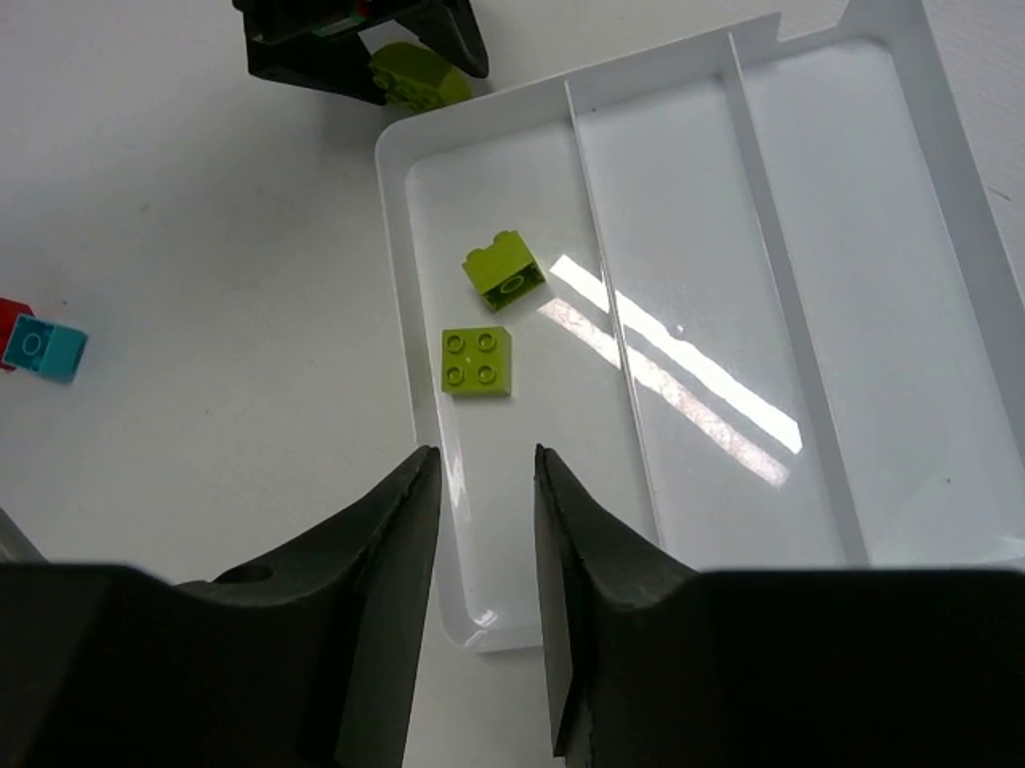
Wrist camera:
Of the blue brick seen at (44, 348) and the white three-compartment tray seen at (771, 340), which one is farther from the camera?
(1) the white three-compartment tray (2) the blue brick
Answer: (2)
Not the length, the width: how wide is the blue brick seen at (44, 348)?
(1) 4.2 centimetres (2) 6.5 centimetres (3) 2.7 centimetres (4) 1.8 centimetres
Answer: (1)
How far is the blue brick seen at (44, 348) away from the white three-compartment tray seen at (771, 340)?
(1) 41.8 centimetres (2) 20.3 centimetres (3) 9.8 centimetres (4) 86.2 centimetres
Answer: (1)
